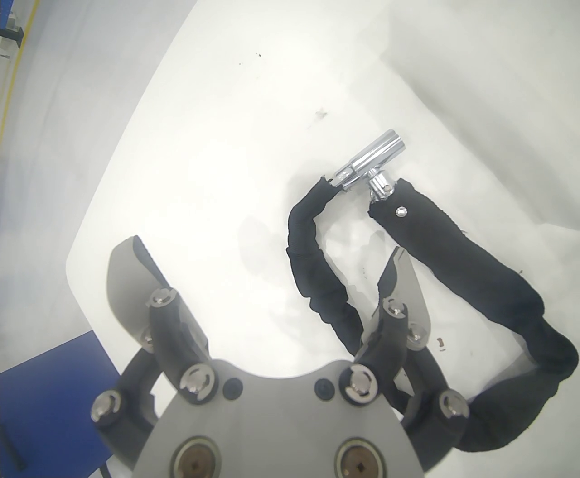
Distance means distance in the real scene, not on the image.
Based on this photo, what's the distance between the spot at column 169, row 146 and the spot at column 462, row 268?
29.9 centimeters
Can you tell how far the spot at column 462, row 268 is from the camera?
14.5 centimeters
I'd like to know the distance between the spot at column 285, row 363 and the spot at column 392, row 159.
22.3 centimeters
